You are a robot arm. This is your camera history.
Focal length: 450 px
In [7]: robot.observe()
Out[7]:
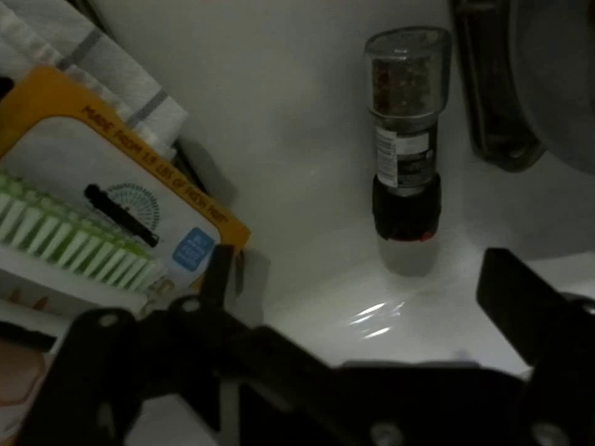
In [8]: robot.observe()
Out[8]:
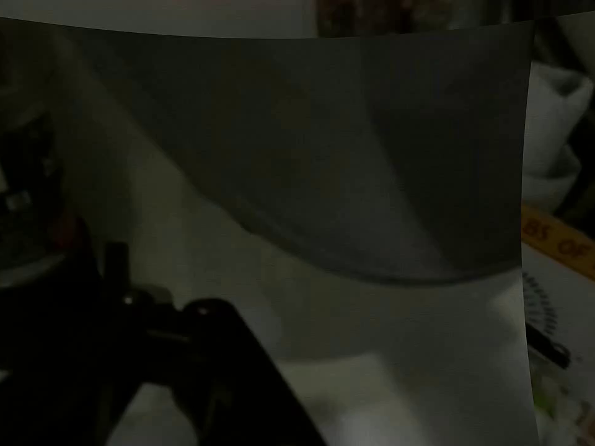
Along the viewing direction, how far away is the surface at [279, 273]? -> 175 mm
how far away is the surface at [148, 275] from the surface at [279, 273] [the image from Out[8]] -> 49 mm
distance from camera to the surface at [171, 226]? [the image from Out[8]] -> 156 mm
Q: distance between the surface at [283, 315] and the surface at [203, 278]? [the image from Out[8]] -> 38 mm
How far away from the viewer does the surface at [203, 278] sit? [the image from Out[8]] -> 171 mm
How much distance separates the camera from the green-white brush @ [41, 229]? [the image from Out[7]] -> 181 mm
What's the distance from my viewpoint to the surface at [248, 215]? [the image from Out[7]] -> 295 mm
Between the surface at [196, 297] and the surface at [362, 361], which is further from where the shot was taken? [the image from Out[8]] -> The surface at [362, 361]
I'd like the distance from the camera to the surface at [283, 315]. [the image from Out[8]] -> 188 mm
